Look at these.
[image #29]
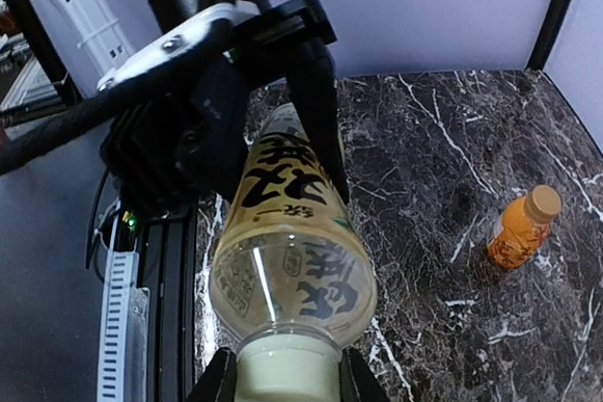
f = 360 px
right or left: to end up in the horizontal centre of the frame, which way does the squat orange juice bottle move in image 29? Left
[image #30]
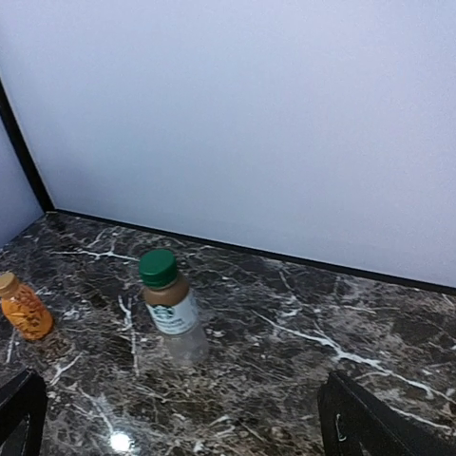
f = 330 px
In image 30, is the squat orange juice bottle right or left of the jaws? Left
